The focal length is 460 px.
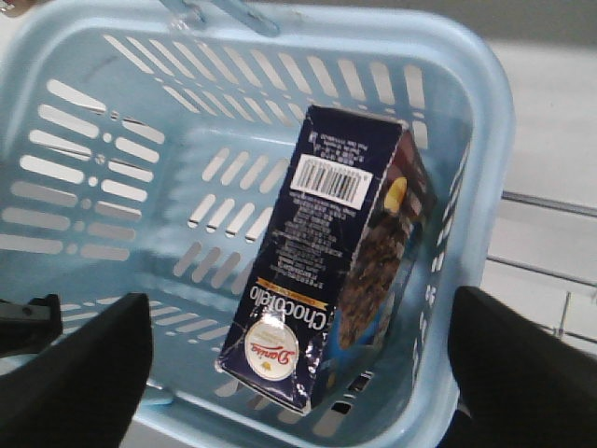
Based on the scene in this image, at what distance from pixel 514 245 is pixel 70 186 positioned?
338 mm

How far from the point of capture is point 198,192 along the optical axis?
0.39 m

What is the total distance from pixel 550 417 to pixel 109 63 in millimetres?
303

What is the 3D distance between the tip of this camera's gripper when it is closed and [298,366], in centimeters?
6.0

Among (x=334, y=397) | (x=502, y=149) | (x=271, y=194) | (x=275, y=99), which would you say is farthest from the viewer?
(x=271, y=194)

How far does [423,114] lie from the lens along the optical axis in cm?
25.5

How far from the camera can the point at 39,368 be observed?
78 millimetres

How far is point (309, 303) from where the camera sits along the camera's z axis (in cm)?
17.5

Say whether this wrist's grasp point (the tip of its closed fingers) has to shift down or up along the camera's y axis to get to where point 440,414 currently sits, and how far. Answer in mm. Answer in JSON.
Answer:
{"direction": "down", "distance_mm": 41}

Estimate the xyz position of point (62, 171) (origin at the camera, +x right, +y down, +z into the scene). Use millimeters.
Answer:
(-160, -26, 316)

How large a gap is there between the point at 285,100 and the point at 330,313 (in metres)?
0.17

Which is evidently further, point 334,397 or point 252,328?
point 334,397

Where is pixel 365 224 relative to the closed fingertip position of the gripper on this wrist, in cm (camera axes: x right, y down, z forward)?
(2.5, -2.4, 5.5)

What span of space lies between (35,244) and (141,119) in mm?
117

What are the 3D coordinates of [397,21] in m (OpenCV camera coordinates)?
(0.041, -0.078, 0.192)

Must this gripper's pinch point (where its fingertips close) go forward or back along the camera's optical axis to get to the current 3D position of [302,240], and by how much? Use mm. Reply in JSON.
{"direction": "forward", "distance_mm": 60}

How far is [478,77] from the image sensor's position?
0.18 m

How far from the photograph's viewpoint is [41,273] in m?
0.31

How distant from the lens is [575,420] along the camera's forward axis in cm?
7.1

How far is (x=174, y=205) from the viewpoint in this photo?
0.39m

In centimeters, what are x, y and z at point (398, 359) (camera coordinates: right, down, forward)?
(6.5, 9.7, 29.9)

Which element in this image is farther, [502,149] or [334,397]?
[334,397]

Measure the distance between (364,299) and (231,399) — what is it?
75 millimetres

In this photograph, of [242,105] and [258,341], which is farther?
[242,105]

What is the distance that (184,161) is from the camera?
0.40m

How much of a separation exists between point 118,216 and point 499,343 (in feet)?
1.08

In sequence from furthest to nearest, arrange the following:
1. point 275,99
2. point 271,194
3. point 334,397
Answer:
point 271,194 → point 275,99 → point 334,397
